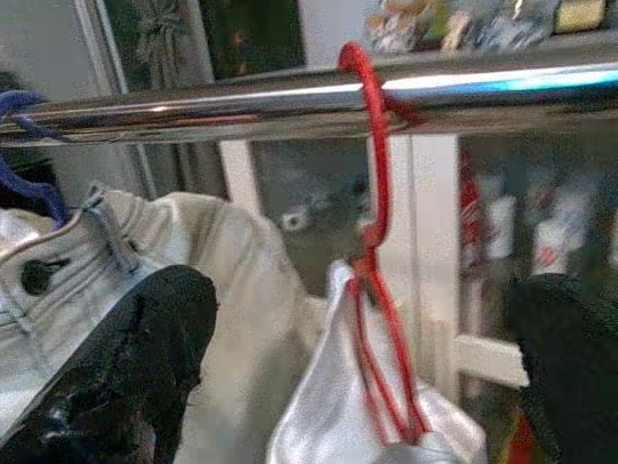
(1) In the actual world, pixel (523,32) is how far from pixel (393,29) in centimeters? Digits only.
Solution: 26.4
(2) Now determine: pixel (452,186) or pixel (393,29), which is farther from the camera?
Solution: pixel (393,29)
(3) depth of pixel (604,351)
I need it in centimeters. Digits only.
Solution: 7.2
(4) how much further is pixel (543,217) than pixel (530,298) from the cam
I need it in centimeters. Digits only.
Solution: 61.8
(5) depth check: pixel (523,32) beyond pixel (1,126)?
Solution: Yes.
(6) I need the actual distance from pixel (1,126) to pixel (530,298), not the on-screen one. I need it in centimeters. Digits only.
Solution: 23.5
